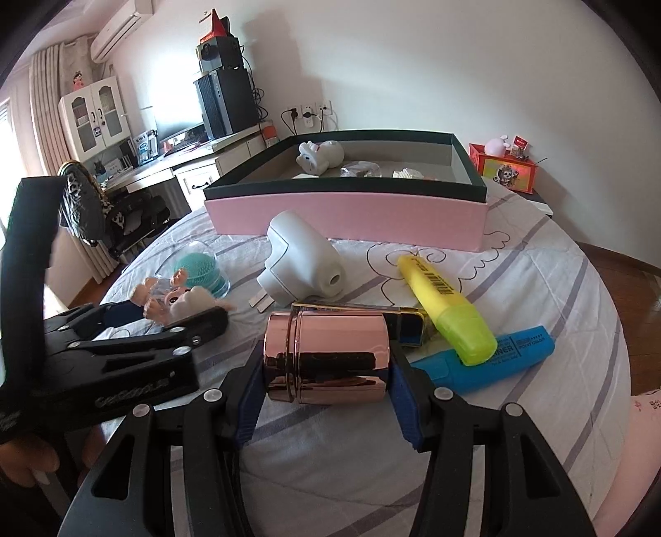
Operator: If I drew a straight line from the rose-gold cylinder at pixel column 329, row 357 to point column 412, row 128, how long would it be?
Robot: My estimate is 1341mm.
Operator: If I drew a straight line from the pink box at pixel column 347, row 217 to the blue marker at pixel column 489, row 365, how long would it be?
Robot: My estimate is 159mm.
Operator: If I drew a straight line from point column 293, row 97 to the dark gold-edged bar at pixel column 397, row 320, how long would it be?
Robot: My estimate is 1435mm.
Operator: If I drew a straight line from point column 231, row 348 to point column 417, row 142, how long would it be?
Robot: My estimate is 374mm.
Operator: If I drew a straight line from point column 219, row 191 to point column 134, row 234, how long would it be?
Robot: My estimate is 1628mm.
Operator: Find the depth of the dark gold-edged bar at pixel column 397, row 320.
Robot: Estimated at 127mm.
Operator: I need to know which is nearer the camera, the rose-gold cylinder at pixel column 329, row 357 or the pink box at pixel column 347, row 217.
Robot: The rose-gold cylinder is closest.
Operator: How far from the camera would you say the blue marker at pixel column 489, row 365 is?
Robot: Roughly 103mm from the viewpoint.
